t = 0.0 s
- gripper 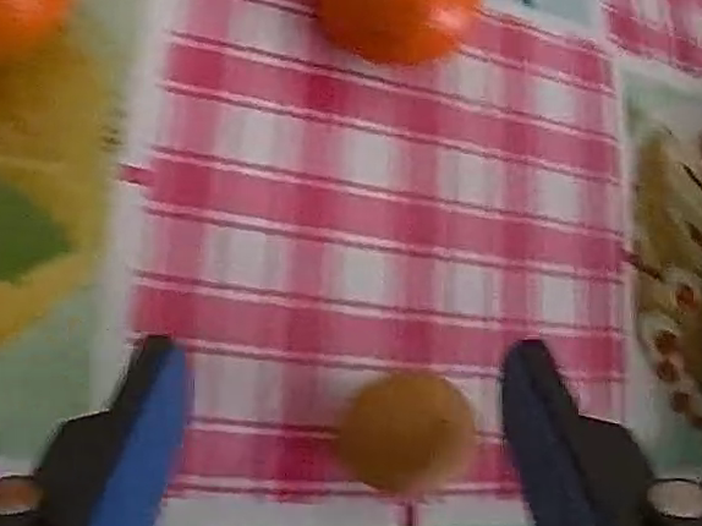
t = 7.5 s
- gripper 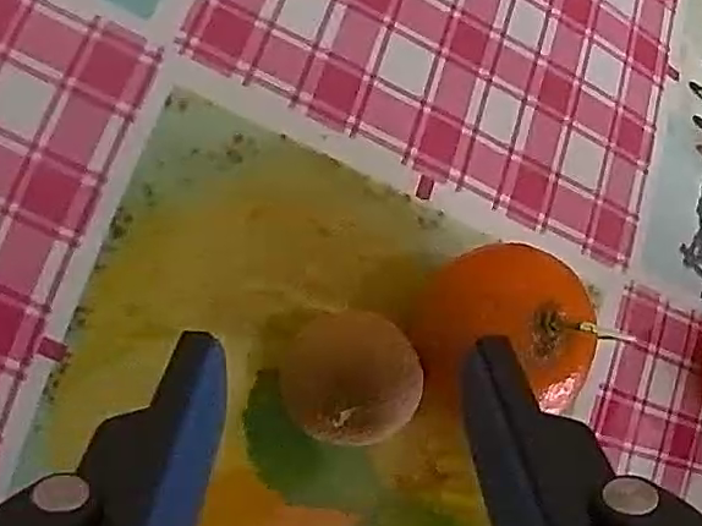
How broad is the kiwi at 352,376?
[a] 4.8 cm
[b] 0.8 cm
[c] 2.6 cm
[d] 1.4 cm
[c]
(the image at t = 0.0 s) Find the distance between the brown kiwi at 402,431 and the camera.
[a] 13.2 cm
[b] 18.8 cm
[a]
